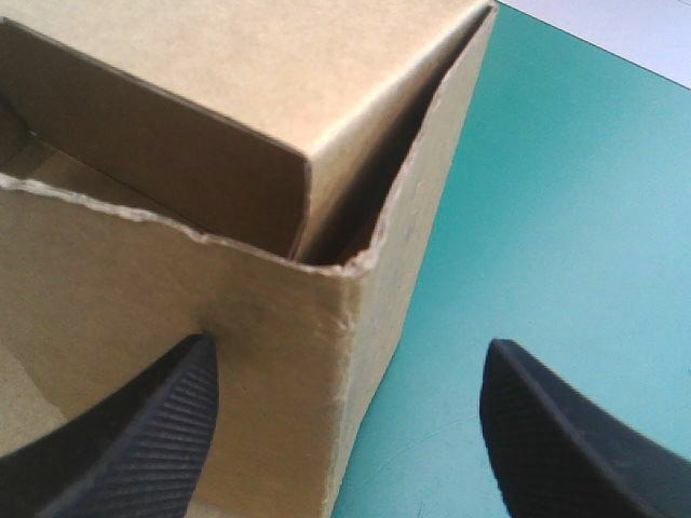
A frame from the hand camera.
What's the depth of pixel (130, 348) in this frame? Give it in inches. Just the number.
5.6
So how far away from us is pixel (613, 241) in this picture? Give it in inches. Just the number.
12.8
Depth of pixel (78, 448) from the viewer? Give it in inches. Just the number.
2.9
